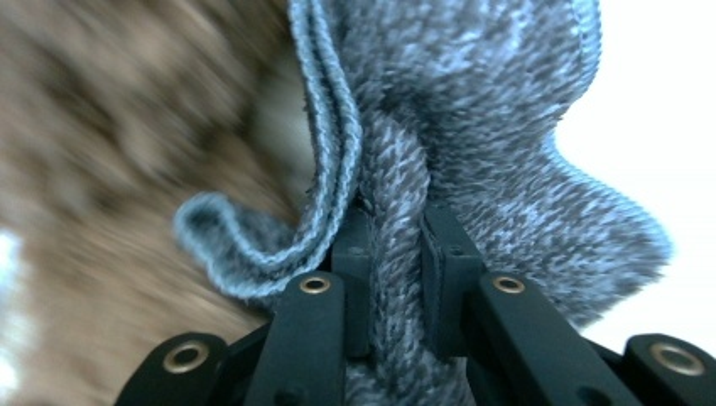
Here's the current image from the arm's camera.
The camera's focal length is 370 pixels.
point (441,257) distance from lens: 7.9 cm
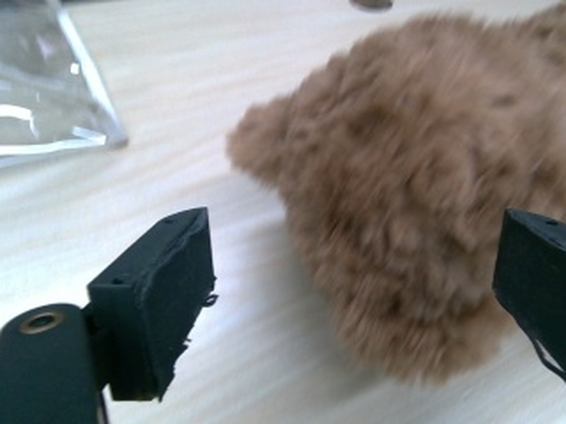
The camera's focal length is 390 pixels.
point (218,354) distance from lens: 19.1 cm
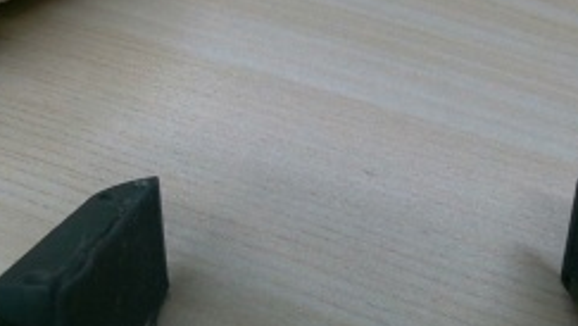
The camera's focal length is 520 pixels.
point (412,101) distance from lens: 12.3 cm
